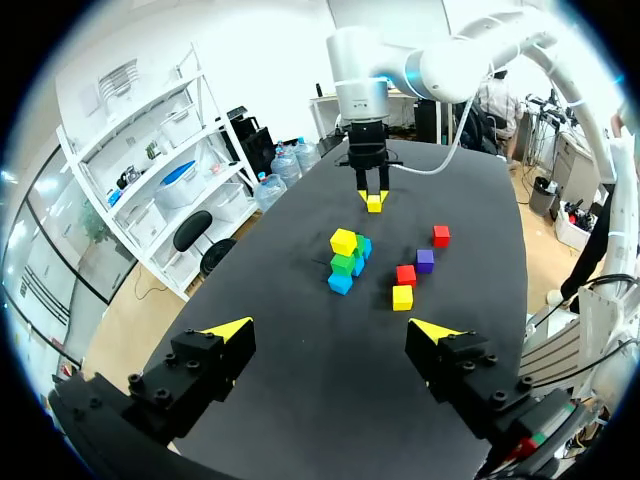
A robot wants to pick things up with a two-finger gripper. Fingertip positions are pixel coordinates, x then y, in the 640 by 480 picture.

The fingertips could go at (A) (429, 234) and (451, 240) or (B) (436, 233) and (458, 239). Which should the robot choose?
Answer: A

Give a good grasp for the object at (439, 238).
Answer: [[427, 239], [451, 240]]

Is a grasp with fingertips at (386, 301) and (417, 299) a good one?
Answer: Yes

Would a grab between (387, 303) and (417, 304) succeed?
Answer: Yes

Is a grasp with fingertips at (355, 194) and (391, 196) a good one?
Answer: Yes

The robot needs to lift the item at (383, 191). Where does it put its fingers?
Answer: [[355, 195], [392, 194]]

